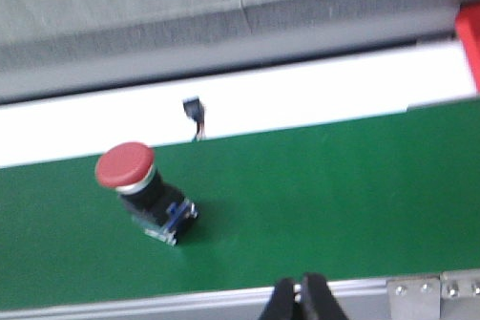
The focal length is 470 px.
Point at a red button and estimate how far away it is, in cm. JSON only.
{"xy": [125, 164], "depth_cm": 29.4}
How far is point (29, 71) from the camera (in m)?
0.582
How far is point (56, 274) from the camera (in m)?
0.346
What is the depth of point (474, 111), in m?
0.360
